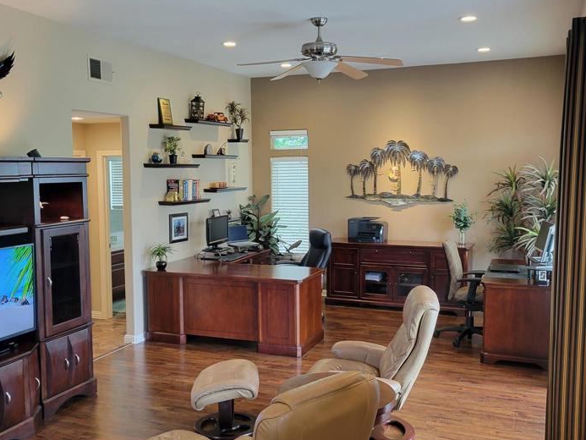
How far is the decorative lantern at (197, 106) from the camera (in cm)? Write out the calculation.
Endpoints: (197, 94), (197, 122)
True size: about 33.4 cm
Size in the image = 122 - 94 = 28 px
Focal length: about 650 px
Distance from the camera = focal length * true size / size in the image = 650 * 33.4 / 28 = 775.4 cm
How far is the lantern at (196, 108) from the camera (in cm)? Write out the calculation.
Endpoints: (197, 94), (197, 122)
True size: about 33.4 cm
Size in the image = 122 - 94 = 28 px
Distance from the camera = focal length * true size / size in the image = 650 * 33.4 / 28 = 775.4 cm
